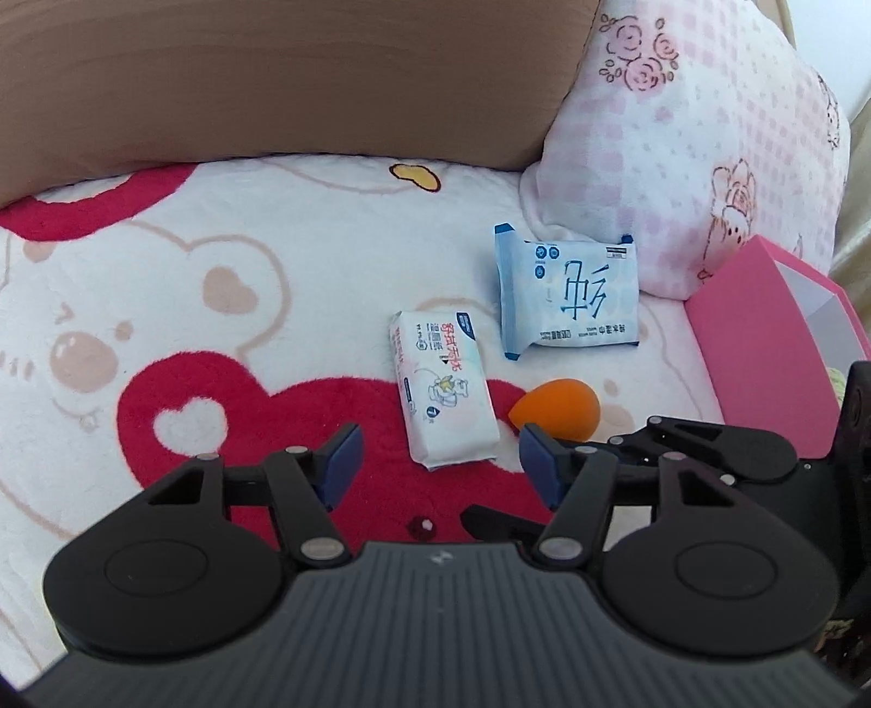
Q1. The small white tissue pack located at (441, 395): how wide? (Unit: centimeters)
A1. 4.5 cm

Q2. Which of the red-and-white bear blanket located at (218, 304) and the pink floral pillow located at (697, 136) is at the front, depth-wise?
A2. the red-and-white bear blanket

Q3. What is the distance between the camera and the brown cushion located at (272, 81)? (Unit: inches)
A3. 8.1 in

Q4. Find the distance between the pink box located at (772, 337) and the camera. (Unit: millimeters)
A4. 237 mm

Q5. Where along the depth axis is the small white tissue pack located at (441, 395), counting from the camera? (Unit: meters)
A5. 0.195 m

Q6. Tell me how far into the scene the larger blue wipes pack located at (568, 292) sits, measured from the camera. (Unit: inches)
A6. 9.9 in

